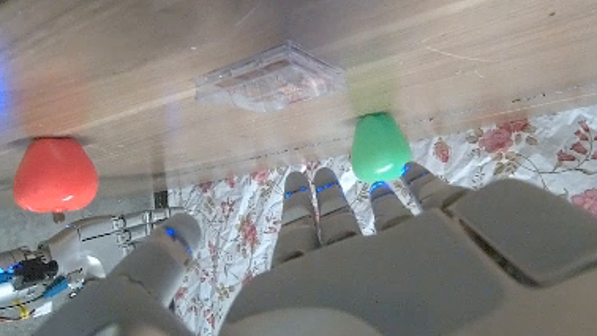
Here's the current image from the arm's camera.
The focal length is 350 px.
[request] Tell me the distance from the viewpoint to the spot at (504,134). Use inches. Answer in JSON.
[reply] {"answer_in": 26.5}
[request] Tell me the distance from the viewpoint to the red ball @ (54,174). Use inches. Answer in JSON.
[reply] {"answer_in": 11.9}
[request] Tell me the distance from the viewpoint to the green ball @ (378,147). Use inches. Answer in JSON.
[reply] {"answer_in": 15.2}
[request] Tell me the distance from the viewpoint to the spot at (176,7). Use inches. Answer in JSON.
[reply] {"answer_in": 5.5}
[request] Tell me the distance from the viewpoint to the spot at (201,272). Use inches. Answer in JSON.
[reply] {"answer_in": 42.8}
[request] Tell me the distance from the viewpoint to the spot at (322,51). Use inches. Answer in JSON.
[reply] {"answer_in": 7.9}
